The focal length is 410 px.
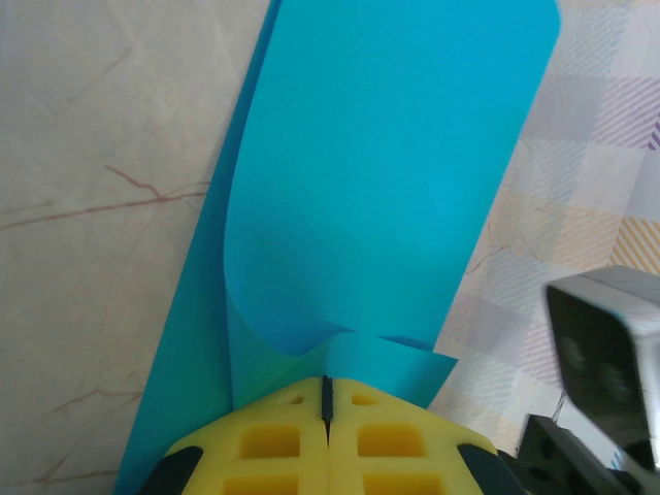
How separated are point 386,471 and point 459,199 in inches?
3.11

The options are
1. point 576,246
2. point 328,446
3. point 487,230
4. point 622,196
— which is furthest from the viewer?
point 622,196

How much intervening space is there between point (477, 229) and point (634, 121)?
12.59 inches

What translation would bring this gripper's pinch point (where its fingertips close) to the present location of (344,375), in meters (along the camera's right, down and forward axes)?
(0.004, -0.004, 0.007)

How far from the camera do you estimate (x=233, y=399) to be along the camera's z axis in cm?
7.4

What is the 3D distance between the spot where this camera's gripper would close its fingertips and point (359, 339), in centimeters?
1.7

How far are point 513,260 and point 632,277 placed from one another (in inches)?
2.90

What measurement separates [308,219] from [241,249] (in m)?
0.015

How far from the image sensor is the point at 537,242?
209mm

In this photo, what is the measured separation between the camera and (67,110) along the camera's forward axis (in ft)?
0.141

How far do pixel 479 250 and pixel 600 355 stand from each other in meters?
0.053

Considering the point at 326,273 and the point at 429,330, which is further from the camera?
the point at 429,330

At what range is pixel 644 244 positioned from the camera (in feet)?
1.679

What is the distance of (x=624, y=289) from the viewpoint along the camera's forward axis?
10.5cm

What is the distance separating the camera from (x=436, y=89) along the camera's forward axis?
0.092 metres

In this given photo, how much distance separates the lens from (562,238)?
0.829ft

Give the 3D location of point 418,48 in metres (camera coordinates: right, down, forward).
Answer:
(0.019, -0.041, 0.083)

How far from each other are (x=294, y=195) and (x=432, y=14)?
49 mm

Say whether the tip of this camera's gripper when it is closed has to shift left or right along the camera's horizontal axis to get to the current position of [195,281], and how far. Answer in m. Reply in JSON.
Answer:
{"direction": "left", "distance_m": 0.020}

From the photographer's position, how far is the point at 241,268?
2.67 inches

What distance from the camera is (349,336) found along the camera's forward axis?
3.81 inches

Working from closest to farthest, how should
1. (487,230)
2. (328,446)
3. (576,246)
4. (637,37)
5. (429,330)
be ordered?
(328,446) → (429,330) → (487,230) → (637,37) → (576,246)

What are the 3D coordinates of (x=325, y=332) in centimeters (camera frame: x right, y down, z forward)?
(0.0, 1.9, 9.0)

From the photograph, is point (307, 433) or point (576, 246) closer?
point (307, 433)

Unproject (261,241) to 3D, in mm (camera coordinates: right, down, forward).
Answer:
(-11, -1, 69)

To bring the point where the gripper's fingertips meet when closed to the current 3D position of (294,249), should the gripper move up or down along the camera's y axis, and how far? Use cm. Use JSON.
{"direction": "up", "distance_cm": 3.5}

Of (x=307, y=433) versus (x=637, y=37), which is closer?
(x=307, y=433)
